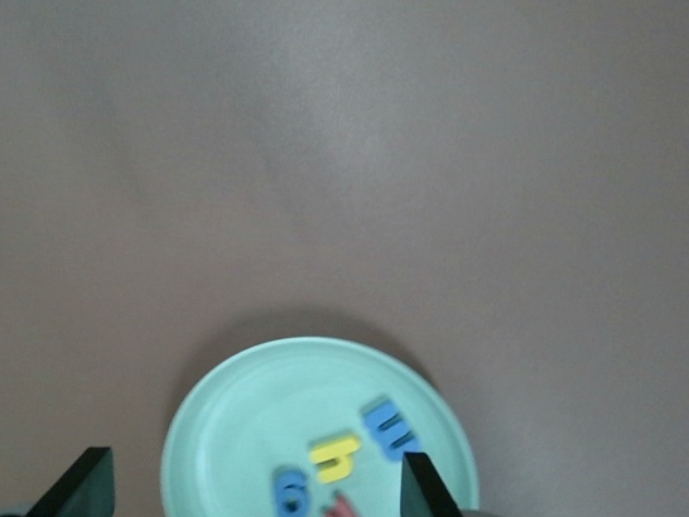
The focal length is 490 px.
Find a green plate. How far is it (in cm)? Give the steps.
Pixel: (292, 395)
Edge pixels: (163, 462), (472, 462)
Span in pixels = 472 - 163 = 309 px
Real span ≈ 19.5 cm
Depth = focal length · real span / span in pixels = 490 · 19.5 / 309 = 30.9 cm
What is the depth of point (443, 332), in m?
0.312
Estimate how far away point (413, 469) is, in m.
0.137
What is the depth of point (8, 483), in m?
0.375
